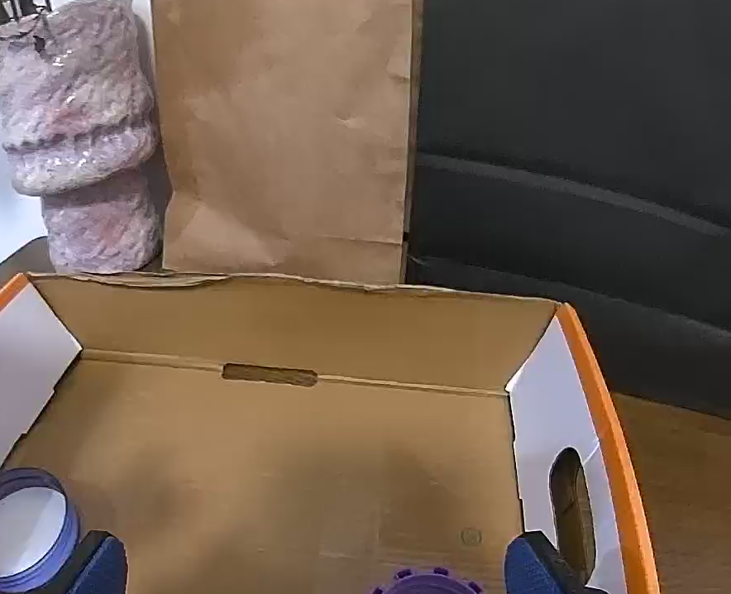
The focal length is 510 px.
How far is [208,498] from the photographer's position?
0.716 ft

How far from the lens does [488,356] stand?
274mm

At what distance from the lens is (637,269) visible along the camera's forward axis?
0.264m

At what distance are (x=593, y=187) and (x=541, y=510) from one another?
0.167 meters

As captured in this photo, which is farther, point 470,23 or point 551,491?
point 470,23

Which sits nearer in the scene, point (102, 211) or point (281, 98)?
point (281, 98)

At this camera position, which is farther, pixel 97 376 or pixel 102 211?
pixel 102 211

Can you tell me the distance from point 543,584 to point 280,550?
0.477ft

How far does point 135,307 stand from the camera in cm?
28.0

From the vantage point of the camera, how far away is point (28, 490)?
20.3cm

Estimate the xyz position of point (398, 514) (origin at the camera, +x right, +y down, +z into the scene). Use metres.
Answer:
(0.017, 0.099, 0.218)

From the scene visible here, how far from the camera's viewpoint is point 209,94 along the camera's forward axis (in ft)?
1.095

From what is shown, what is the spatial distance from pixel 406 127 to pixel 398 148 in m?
0.014

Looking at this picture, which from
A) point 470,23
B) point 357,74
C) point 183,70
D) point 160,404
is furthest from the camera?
point 183,70

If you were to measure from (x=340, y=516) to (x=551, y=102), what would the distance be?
0.230 metres

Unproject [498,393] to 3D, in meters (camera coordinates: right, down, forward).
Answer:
(0.078, 0.054, 0.286)

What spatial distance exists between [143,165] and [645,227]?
14.40 inches

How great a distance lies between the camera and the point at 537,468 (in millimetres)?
221

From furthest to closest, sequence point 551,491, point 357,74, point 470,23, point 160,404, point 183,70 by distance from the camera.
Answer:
1. point 183,70
2. point 357,74
3. point 160,404
4. point 470,23
5. point 551,491

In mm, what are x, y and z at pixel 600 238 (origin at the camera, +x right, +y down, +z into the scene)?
(132, -37, 263)

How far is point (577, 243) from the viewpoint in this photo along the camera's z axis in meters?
0.269

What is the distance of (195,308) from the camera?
0.277m

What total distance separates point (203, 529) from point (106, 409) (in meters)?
0.107
